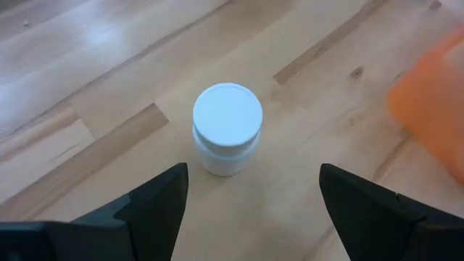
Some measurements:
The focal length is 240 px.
Along its own axes, the gripper should go toward the white pill bottle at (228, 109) by one inch to the left and one inch up.
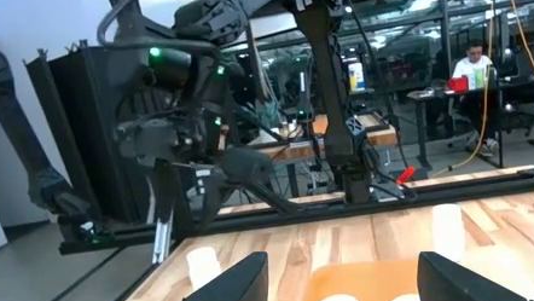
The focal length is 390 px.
Along its own axes, the gripper should go toward the bright orange rectangular plastic basket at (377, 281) by two inches to the right and six inches down.
